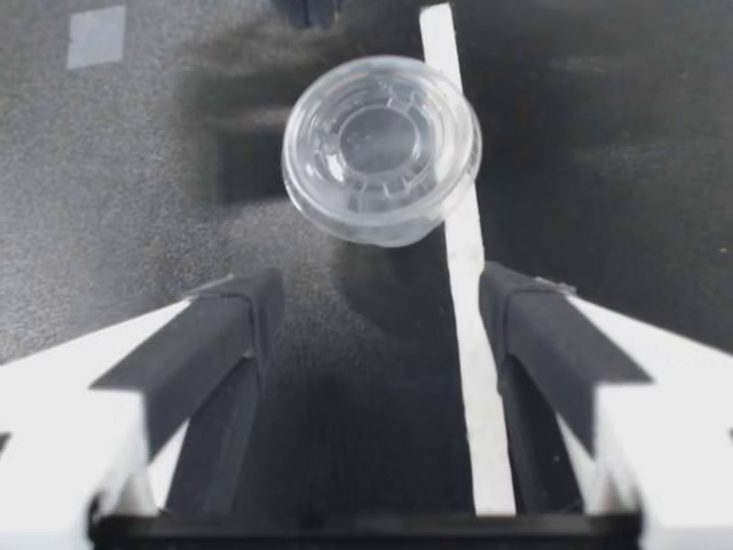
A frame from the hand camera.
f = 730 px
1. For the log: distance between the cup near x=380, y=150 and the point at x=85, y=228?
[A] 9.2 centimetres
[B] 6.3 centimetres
A
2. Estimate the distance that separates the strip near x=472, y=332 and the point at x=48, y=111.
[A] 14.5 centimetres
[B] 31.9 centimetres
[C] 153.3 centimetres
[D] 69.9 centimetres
A
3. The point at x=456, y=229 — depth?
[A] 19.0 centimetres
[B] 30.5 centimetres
A
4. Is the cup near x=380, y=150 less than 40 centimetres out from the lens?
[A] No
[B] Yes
B
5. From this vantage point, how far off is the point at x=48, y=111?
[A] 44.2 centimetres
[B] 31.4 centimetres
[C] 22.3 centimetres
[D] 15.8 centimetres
C
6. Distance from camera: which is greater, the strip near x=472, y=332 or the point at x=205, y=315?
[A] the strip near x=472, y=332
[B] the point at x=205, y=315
A
